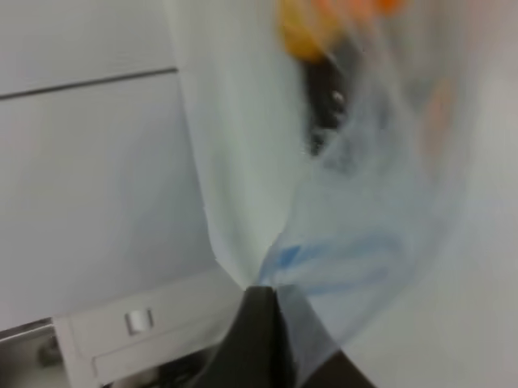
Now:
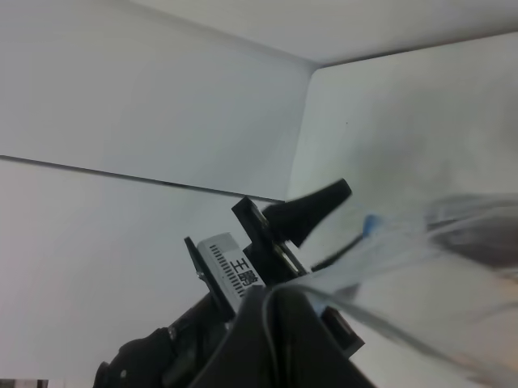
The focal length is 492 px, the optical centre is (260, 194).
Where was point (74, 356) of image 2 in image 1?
[20, 299]
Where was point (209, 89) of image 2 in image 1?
out of view
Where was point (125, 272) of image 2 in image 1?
[29, 204]
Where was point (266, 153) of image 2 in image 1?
[124, 22]
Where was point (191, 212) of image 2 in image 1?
[69, 118]
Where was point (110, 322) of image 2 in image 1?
[40, 257]
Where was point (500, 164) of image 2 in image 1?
out of view
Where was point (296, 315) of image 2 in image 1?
on the gripper
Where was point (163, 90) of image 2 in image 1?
out of view
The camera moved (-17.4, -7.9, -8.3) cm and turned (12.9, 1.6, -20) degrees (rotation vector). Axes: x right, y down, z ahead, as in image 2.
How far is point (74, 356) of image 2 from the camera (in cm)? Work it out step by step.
Same point in image 1: (20, 299)
Lens distortion: small
With the camera's turn undone = (20, 299) rotated by (-12.9, -1.6, 20) degrees = (-54, 322)
Parallax in x = -54 - 74 = -128 px
Pixels from centre = -54 - 260 = -314 px
Depth = (focal length × move right - pixels from centre × move ahead) / parallax = (492 × (-17.4) - (-314) × (-8.3)) / (-128) = (-8560.8 - 2606.2) / (-128) = -11167 / (-128) = 87.2 cm
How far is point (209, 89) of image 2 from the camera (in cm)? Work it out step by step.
Same point in image 1: out of view, so can't triangulate
Depth by eye ≈ 83.3 cm
